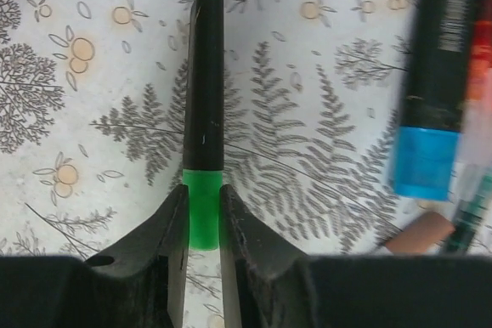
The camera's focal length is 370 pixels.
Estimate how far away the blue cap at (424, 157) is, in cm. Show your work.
Real size ~ 3.1 cm
Opposite edges: (419, 197), (429, 129)
Size in the image = sqrt((429 - 419)**2 + (197 - 129)**2) = 69 px
Depth = focal length * real size / size in the image = 370 * 3.1 / 69 = 16.6 cm
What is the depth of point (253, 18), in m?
0.173
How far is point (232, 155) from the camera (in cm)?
17.8
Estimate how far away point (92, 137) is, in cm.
17.6
